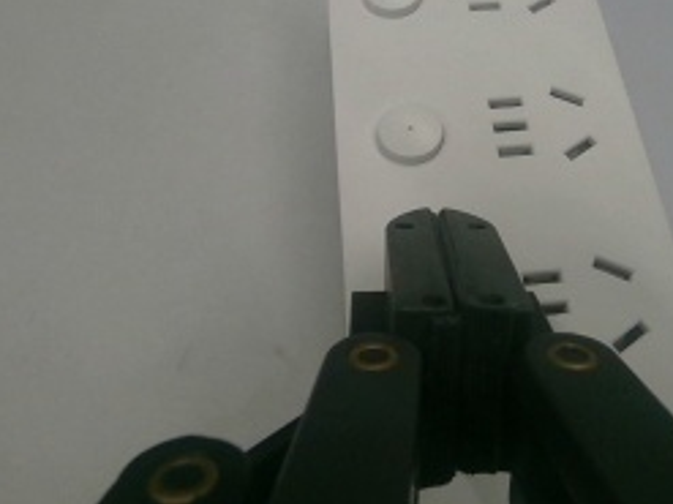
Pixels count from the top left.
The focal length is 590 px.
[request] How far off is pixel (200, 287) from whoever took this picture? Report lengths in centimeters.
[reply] 15 cm.
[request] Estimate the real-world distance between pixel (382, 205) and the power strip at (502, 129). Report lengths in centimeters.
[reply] 3 cm.
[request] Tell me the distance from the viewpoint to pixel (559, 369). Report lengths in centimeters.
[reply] 7 cm.
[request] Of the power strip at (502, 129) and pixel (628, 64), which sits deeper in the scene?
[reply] Pixel (628, 64).
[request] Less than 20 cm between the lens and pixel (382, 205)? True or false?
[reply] True.
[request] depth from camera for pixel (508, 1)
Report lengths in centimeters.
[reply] 14 cm.
